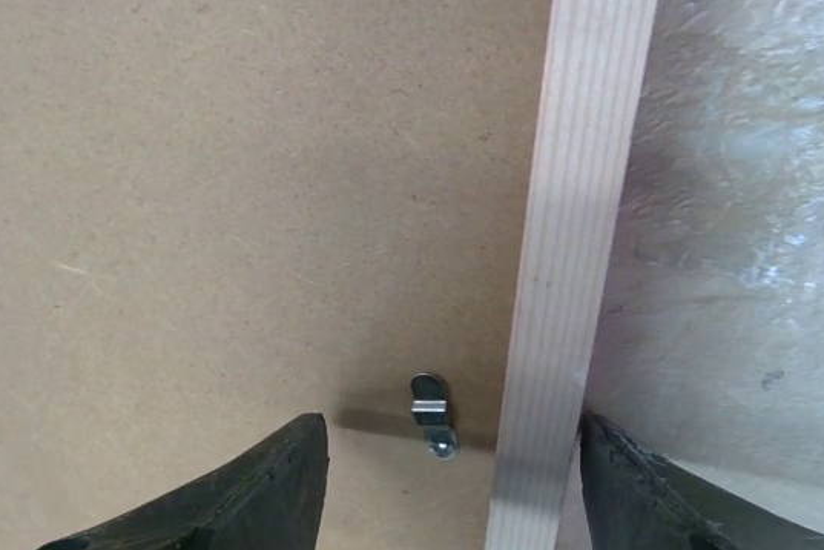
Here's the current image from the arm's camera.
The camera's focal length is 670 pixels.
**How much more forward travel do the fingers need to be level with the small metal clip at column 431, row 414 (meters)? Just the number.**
0.007

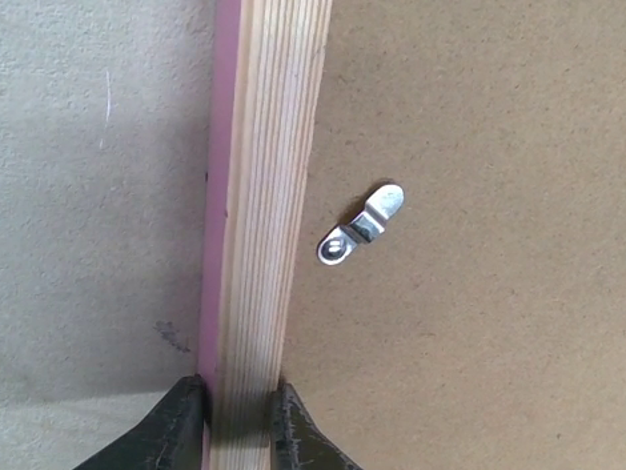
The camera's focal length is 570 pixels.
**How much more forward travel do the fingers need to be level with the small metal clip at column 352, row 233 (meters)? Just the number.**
0.023

